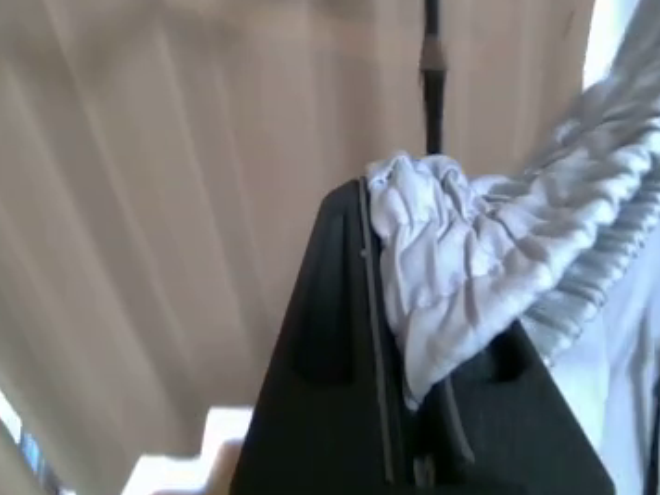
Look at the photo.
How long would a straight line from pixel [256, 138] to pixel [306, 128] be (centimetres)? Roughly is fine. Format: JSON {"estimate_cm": 9}
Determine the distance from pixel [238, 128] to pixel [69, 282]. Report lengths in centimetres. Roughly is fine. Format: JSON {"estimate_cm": 33}
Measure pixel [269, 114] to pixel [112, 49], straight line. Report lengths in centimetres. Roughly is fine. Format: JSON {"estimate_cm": 26}
